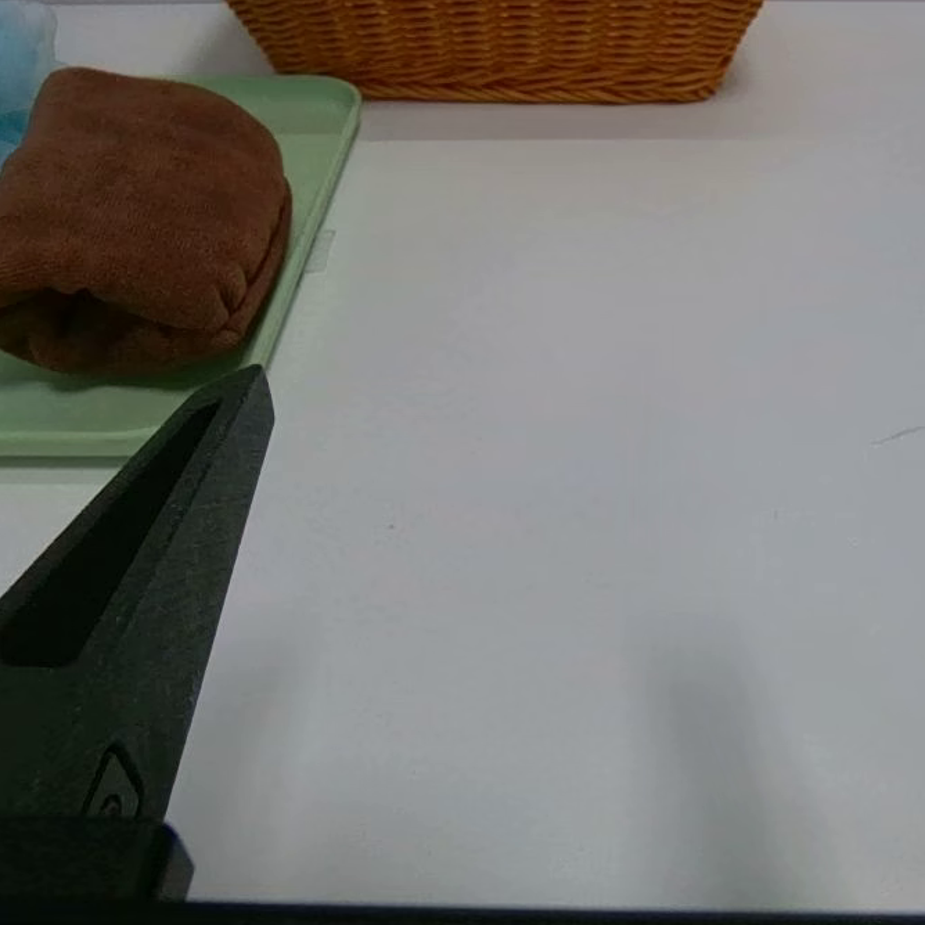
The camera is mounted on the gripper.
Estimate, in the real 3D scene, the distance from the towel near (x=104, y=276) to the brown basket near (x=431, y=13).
23.5 cm
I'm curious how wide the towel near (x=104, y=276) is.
8.4 cm
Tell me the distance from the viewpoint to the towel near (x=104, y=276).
24.3 cm
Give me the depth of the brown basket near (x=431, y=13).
41.1 cm
